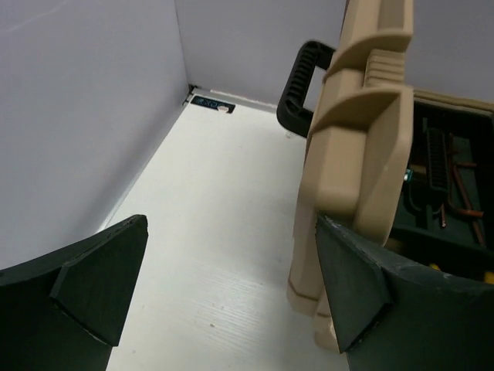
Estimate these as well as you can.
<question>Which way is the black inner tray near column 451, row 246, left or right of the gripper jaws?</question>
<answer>right</answer>
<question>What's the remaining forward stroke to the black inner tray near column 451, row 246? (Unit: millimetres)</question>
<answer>95 mm</answer>
